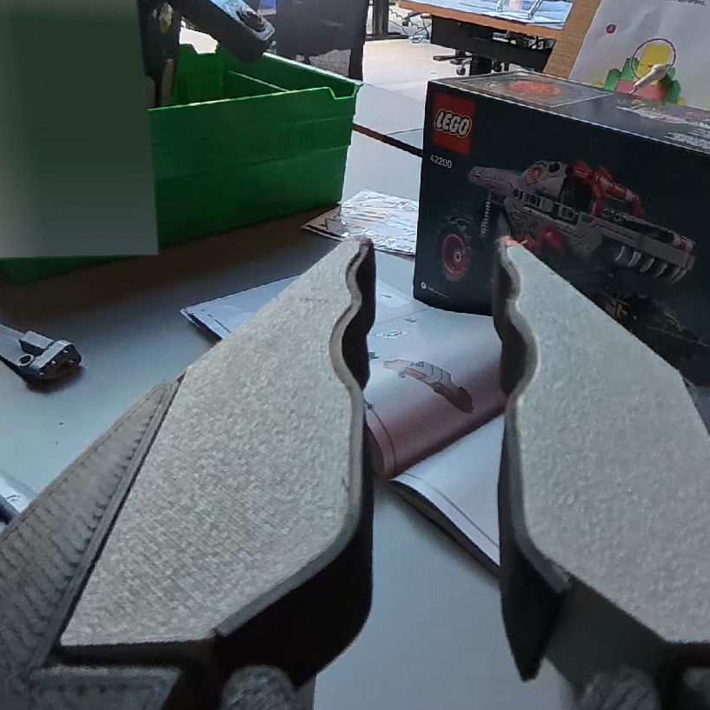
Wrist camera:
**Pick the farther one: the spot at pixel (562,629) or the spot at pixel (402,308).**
The spot at pixel (402,308).

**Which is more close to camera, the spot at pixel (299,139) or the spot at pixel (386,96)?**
The spot at pixel (299,139).

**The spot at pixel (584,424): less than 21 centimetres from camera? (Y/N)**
Y.

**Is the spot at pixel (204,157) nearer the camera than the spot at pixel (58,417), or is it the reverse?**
The spot at pixel (58,417).

